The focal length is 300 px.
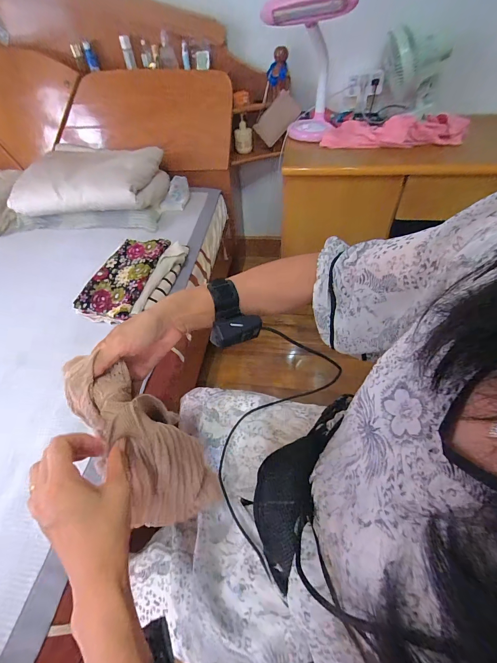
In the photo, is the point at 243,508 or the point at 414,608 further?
the point at 243,508

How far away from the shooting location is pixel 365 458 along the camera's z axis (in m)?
0.276

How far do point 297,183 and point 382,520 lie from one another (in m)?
0.961

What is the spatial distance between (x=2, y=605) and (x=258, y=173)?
58.49 inches

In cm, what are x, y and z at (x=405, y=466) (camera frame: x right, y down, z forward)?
(11.9, 10.2, 22.3)

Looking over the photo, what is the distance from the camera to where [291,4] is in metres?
0.803

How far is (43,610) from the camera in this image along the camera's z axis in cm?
45.2

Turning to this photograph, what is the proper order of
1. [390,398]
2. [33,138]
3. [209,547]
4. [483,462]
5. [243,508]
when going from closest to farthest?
[483,462], [390,398], [209,547], [243,508], [33,138]

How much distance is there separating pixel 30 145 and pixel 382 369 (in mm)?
1850

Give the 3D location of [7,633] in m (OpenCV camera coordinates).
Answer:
(-0.348, 0.437, 0.427)

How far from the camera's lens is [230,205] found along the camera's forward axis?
1.450 m

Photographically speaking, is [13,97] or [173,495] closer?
[173,495]

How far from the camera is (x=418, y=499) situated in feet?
0.662

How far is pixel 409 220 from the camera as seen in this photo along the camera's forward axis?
1014mm

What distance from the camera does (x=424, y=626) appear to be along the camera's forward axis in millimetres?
159

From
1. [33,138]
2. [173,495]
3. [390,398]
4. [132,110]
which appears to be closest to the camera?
[390,398]

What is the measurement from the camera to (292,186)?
0.968 meters

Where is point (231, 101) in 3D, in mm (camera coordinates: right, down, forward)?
(-67, -892, 1145)

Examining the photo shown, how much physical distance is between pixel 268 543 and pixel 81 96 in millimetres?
1539

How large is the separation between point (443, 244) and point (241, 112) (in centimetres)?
123.8

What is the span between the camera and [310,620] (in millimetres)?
334

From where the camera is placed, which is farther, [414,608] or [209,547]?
[209,547]

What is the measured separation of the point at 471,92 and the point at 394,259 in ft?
4.030
